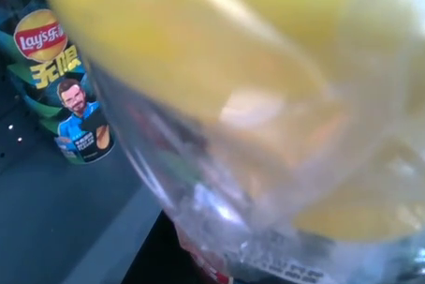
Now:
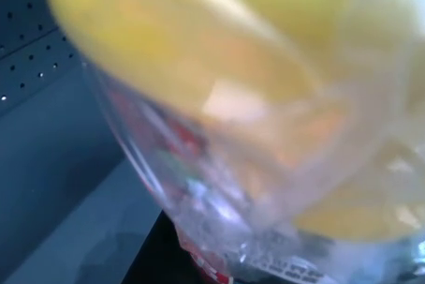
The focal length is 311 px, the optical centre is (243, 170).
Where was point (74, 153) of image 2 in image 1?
[86, 185]
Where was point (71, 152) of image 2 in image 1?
[84, 184]
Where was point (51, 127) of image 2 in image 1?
[63, 162]
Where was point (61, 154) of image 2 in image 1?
[74, 187]
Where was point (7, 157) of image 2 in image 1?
[24, 194]
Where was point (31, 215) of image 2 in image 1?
[50, 248]
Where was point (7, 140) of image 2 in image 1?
[23, 177]
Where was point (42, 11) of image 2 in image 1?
hidden
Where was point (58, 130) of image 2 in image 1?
[70, 164]
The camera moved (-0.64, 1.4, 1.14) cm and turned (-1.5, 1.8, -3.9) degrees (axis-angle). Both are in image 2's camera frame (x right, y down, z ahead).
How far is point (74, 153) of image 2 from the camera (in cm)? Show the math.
In image 1: (86, 185)
Lens distortion: small
With the camera's turn undone = (86, 185) rotated by (1.5, -1.8, 3.9) degrees = (73, 166)
Shift in y = 166 − 153 = 13 px
Pixels from centre = 166 − 170 = -4 px
Depth = (focal length × move down − pixels from centre × move ahead) ÷ shift = (311 × 1.4 − (-4) × 1.14) ÷ 13 = (435.4 − (-4.56)) ÷ 13 = 439.96 ÷ 13 = 33.8 cm
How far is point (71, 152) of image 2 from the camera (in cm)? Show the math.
In image 1: (84, 184)
Lens distortion: small
With the camera's turn undone = (84, 184) rotated by (1.5, -1.8, 3.9) degrees = (71, 165)
Shift in y = 165 − 152 = 13 px
Pixels from centre = 165 − 170 = -5 px
Depth = (focal length × move down − pixels from centre × move ahead) ÷ shift = (311 × 1.4 − (-5) × 1.14) ÷ 13 = (435.4 − (-5.7)) ÷ 13 = 441.1 ÷ 13 = 33.9 cm
